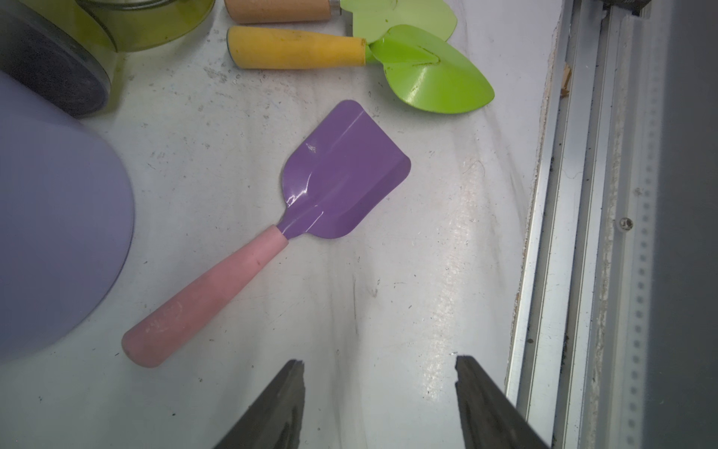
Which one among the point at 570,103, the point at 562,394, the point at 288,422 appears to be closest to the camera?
the point at 288,422

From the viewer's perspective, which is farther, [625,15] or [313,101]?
[625,15]

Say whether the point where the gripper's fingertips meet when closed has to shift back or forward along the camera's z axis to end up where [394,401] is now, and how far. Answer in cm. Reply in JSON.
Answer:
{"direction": "forward", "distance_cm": 7.9}

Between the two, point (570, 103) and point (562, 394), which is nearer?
point (562, 394)

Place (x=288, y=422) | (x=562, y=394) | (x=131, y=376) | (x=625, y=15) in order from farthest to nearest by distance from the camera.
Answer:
(x=625, y=15) → (x=562, y=394) → (x=131, y=376) → (x=288, y=422)

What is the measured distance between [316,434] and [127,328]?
0.14 meters

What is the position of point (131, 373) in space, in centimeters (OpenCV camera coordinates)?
(-15.5, 8.9, 16.3)

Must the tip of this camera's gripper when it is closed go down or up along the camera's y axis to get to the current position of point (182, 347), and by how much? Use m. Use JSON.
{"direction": "down", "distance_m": 0.026}

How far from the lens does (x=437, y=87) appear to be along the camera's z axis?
189mm

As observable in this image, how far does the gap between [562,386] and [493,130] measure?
0.19 m

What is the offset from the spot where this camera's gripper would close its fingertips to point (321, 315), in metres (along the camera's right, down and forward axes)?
(-0.034, 0.009, 0.083)

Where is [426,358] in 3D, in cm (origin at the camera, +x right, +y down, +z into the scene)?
(4.1, 8.9, 18.1)

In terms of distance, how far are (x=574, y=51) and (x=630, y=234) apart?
0.16 metres

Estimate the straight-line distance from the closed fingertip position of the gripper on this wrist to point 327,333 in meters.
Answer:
0.09

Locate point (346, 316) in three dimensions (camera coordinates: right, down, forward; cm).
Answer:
(-1.7, 6.1, 18.0)

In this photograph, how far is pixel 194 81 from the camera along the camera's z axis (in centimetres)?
19.3

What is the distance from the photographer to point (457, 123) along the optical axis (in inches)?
8.27

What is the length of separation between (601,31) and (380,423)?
37.5 centimetres

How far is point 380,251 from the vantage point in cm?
18.9

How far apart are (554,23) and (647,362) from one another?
283mm

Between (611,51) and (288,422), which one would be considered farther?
(611,51)

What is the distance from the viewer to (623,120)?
0.23m

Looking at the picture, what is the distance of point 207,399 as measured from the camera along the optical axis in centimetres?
16.4

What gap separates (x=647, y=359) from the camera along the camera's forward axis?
197mm

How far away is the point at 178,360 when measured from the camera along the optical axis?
166 mm

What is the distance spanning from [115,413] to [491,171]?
306mm

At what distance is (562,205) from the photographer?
0.21 m
